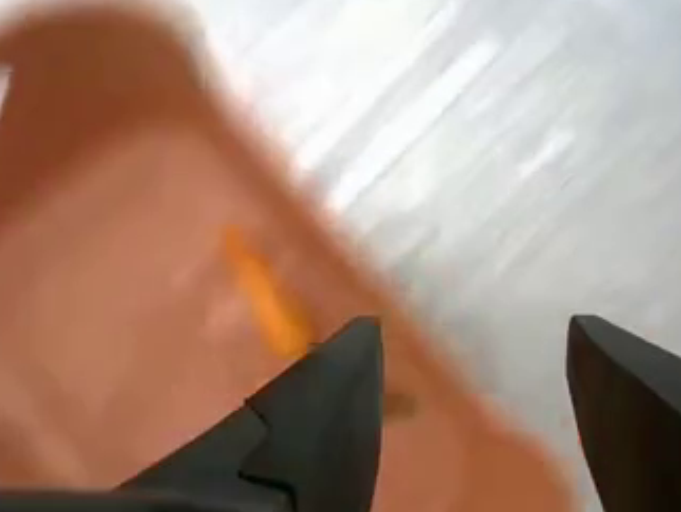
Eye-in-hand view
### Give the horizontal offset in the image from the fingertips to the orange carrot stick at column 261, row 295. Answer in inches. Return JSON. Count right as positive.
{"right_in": -2.5}

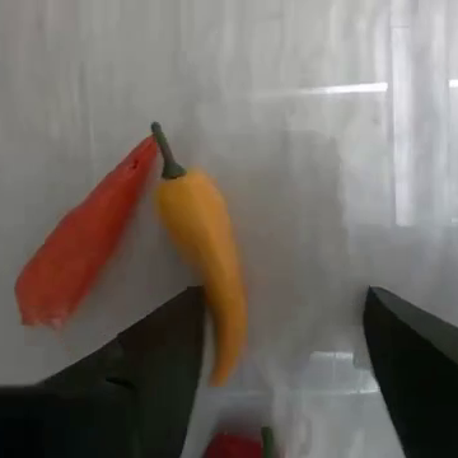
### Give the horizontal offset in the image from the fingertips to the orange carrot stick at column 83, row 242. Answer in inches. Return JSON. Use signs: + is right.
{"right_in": -1.9}

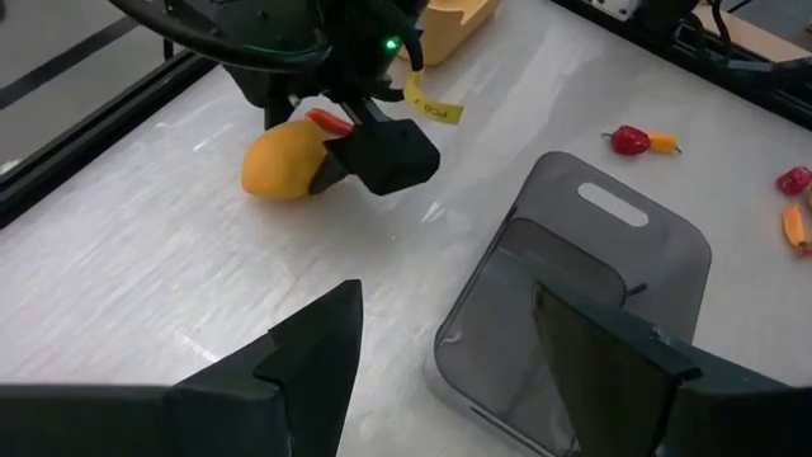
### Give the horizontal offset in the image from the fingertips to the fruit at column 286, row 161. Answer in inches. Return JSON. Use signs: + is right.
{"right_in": -4.0}

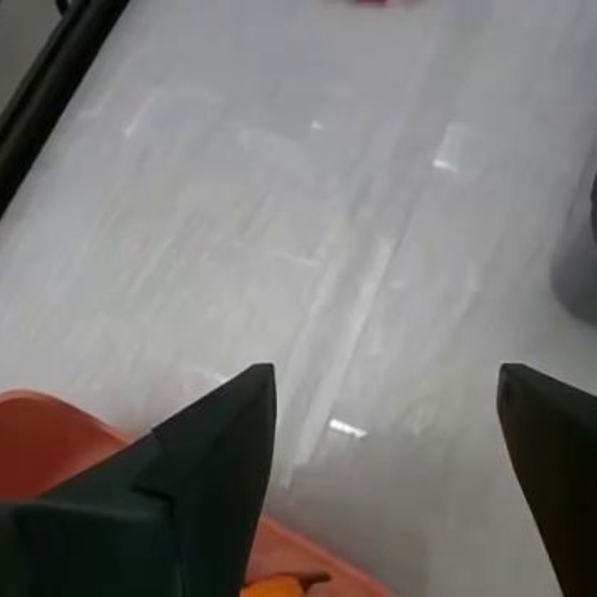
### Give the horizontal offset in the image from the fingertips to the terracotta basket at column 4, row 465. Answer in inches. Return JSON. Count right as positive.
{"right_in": -6.3}

